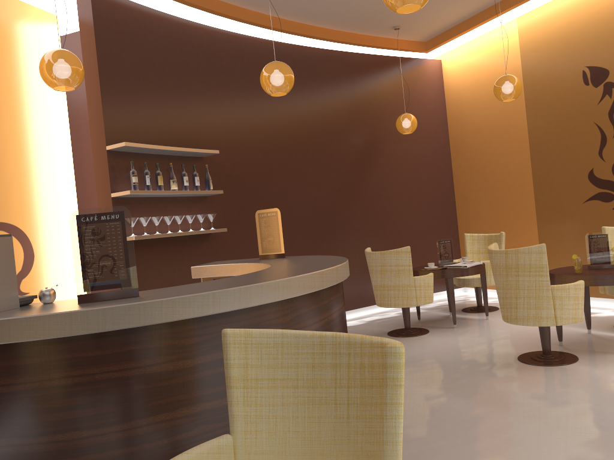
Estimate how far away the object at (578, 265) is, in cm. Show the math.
Opposite edges: (575, 254), (579, 273)
Real size ≈ 17.5 cm
Size in pixels = √((579 − 575)² + (273 − 254)²) = 19 px
Focal length ≈ 530 px
Distance from the camera = focal length × real size ÷ size in pixels = 530 × 17.5 ÷ 19 = 488.2 cm
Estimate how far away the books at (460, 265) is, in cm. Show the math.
Opposite edges: (443, 266), (482, 263)
Real size ≈ 46.7 cm
Size in pixels = √((482 − 443)² + (266 − 263)²) = 39 px
Distance from the camera = focal length × real size ÷ size in pixels = 530 × 46.7 ÷ 39 = 634.6 cm
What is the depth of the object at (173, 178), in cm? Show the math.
Opposite edges: (171, 162), (174, 190)
Real size ≈ 29.4 cm
Size in pixels = √((174 − 171)² + (190 − 162)²) = 28 px
Distance from the camera = focal length × real size ÷ size in pixels = 530 × 29.4 ÷ 28 = 556.5 cm
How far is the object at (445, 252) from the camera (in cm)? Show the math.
Opposite edges: (443, 239), (446, 264)
Real size ≈ 30.9 cm
Size in pixels = √((446 − 443)² + (264 − 239)²) = 25 px
Distance from the camera = focal length × real size ÷ size in pixels = 530 × 30.9 ÷ 25 = 655.1 cm
